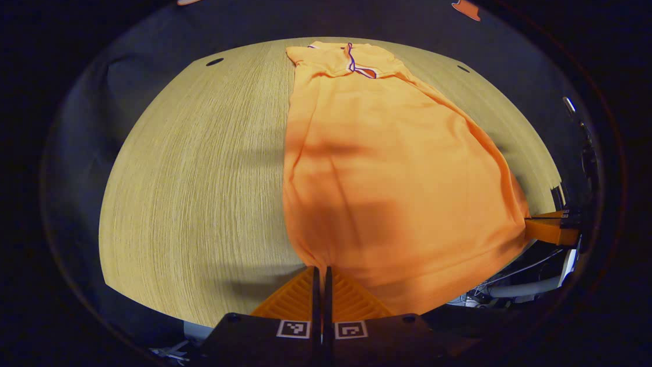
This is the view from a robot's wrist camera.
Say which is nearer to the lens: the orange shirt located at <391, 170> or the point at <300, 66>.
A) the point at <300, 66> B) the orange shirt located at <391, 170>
B
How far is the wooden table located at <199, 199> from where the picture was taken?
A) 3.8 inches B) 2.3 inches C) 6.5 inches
C
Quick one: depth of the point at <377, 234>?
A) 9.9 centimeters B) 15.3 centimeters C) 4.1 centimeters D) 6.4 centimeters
B
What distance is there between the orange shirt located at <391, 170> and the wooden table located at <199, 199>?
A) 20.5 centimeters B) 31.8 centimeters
A
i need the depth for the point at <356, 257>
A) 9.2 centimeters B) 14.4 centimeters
B
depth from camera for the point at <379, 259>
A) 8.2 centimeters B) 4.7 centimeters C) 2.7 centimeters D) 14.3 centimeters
D
